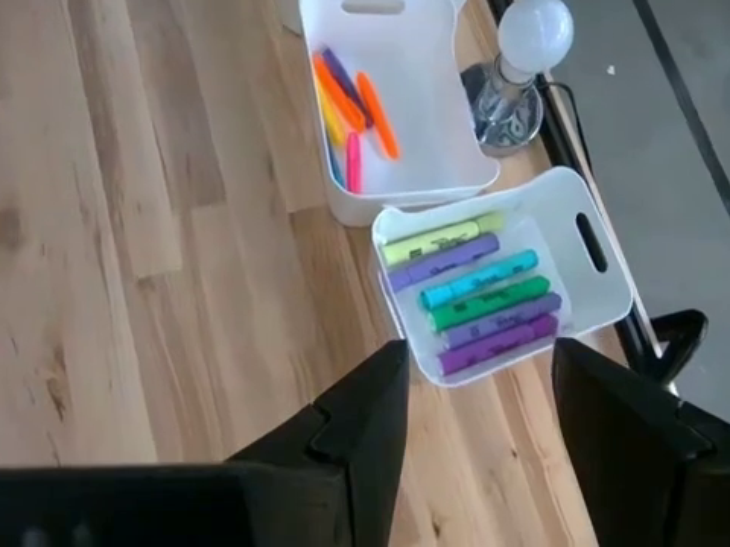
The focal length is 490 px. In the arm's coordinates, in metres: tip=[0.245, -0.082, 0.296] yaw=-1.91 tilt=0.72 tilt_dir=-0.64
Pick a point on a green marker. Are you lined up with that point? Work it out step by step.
Green marker: pixel (466, 310)
Going straight down, the gripper lands at: (356, 417)
Gap right in the picture ≈ 0.087 m
Gap up in the picture ≈ 0.088 m
Picture right, in the arm's axes = (cos(yaw), sin(yaw)) = (cos(-1.91), sin(-1.91)) = (-0.333, -0.943)
Picture up, in the arm's axes = (-sin(yaw), cos(yaw)) = (0.943, -0.333)
Move = gap right × picture right + gap up × picture up = 0.087 × (-0.333, -0.943) + 0.088 × (0.943, -0.333) = (0.054, -0.111) m
Goal = tip + move = (0.245, -0.082) + (0.054, -0.111) = (0.299, -0.193) m
Length of the move = √(0.054² + (-0.111)²) = 0.123 m
Lined up (within 0.02 m)? 0.123 ≥ 0.02, so no
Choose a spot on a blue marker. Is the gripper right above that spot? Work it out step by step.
Blue marker: pixel (519, 263)
Going straight down, the gripper lands at: (356, 417)
Gap right in the picture ≈ 0.139 m
Gap up in the picture ≈ 0.136 m
Picture right, in the arm's axes = (cos(yaw), sin(yaw)) = (cos(-1.91), sin(-1.91)) = (-0.333, -0.943)
Picture up, in the arm's axes = (-sin(yaw), cos(yaw)) = (0.943, -0.333)
Move = gap right × picture right + gap up × picture up = 0.139 × (-0.333, -0.943) + 0.136 × (0.943, -0.333) = (0.082, -0.176) m
Goal = tip + move = (0.245, -0.082) + (0.082, -0.176) = (0.327, -0.258) m
Length of the move = √(0.082² + (-0.176)²) = 0.194 m
Lined up (within 0.02 m)? 0.194 ≥ 0.02, so no
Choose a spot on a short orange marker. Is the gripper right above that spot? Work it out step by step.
Short orange marker: pixel (367, 91)
Going straight down, the gripper lands at: (356, 417)
Gap right in the picture ≈ -0.007 m (measured in the arm's xy plane; from this camera angle, the point appears right of the landing spot)
Gap up in the picture ≈ 0.296 m
Picture right, in the arm's axes = (cos(yaw), sin(yaw)) = (cos(-1.91), sin(-1.91)) = (-0.333, -0.943)
Picture up, in the arm's axes = (-sin(yaw), cos(yaw)) = (0.943, -0.333)
Move = gap right × picture right + gap up × picture up = -0.007 × (-0.333, -0.943) + 0.296 × (0.943, -0.333) = (0.281, -0.092) m
Goal = tip + move = (0.245, -0.082) + (0.281, -0.092) = (0.526, -0.174) m
Length of the move = √(0.281² + (-0.092)²) = 0.296 m
Lined up (within 0.02 m)? 0.296 ≥ 0.02, so no
